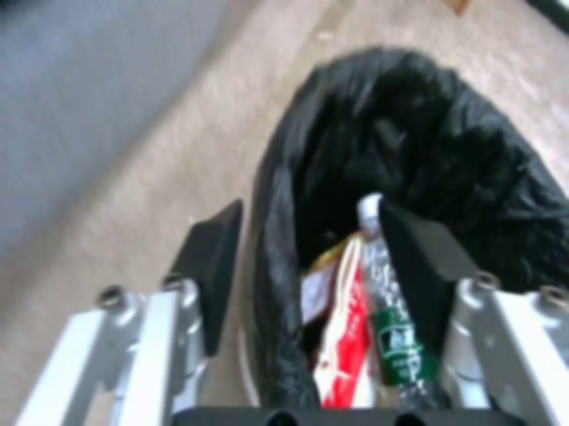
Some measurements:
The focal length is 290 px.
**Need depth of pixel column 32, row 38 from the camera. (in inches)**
9.9 in

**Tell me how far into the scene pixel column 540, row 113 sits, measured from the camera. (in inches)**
30.6 in

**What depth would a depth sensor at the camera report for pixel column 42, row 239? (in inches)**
14.3 in

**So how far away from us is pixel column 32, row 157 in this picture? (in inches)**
11.4 in

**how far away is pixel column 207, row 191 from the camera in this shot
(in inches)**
17.5 in

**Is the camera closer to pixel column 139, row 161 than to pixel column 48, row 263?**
no

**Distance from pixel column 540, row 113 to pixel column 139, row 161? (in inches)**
38.7 in

